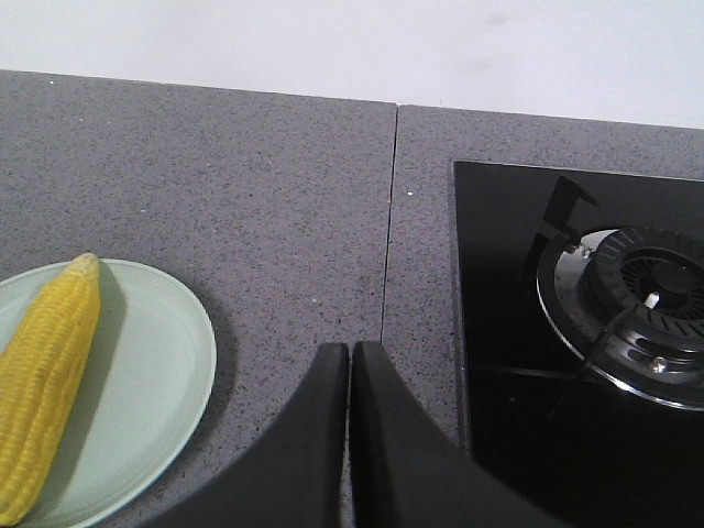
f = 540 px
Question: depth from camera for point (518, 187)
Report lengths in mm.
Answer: It's roughly 522 mm from the lens.

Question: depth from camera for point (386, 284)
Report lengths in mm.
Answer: It's roughly 429 mm from the lens.

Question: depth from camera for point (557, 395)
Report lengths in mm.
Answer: It's roughly 366 mm from the lens.

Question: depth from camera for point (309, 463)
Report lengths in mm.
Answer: It's roughly 72 mm from the lens.

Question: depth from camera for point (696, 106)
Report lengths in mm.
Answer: It's roughly 599 mm from the lens.

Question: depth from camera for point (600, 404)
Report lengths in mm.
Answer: It's roughly 363 mm from the lens.

